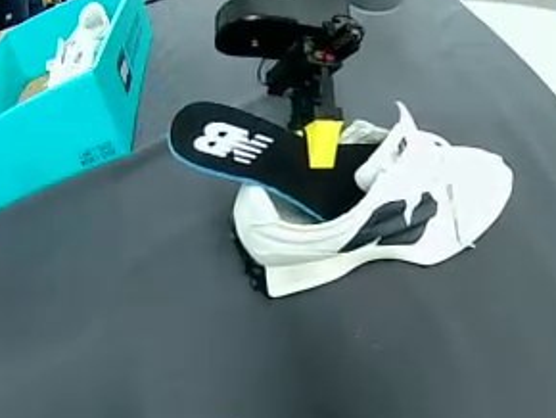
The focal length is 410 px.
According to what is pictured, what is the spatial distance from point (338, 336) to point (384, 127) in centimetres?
28.3

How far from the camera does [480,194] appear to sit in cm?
36.5

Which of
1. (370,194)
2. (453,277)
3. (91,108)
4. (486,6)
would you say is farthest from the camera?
(486,6)

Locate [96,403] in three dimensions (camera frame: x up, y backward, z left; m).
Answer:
(-0.169, -0.330, 0.186)

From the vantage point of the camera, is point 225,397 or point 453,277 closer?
point 225,397

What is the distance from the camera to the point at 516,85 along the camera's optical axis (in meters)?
0.559

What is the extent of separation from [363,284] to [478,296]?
0.114 metres

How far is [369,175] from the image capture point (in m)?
0.313

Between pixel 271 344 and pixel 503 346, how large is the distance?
0.709ft

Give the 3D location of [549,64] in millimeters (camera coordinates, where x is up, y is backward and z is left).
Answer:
(972, -1950, -1533)

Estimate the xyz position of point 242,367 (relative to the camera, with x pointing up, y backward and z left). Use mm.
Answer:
(-135, -337, 36)

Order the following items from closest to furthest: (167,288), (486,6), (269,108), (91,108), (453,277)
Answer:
(453,277), (167,288), (91,108), (269,108), (486,6)

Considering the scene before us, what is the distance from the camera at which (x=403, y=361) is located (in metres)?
0.321

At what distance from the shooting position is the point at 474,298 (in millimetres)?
348

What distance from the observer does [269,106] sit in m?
0.547

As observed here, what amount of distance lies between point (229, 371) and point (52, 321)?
21.9cm

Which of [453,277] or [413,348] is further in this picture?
[453,277]

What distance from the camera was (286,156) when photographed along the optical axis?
0.327m

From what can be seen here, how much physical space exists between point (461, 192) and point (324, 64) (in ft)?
0.584

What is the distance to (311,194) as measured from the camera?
0.325 m

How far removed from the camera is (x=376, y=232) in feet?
1.114

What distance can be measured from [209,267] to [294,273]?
0.304ft

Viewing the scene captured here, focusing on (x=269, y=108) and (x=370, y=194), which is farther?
(x=269, y=108)
